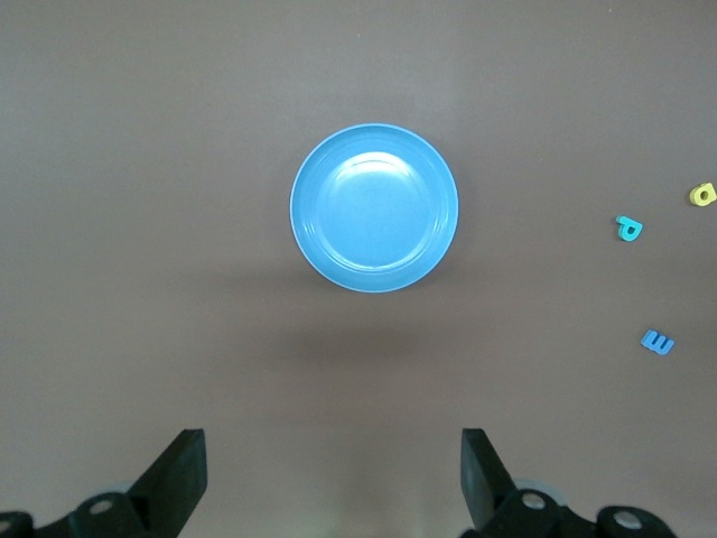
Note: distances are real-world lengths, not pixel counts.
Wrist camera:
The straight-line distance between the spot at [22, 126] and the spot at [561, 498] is 85.3 cm.
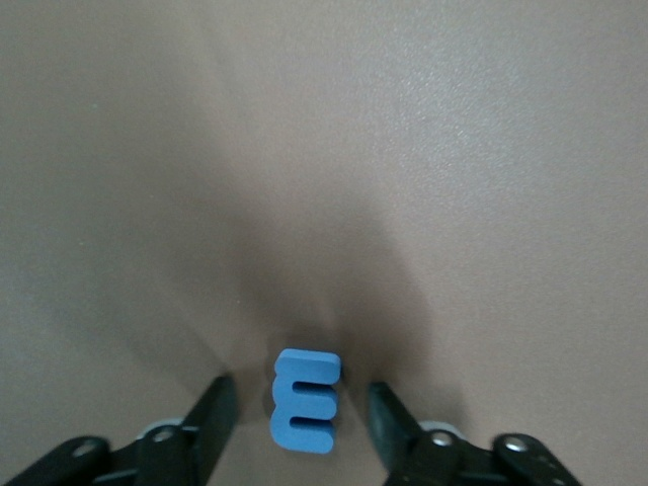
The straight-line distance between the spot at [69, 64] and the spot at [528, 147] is 16.3 cm.
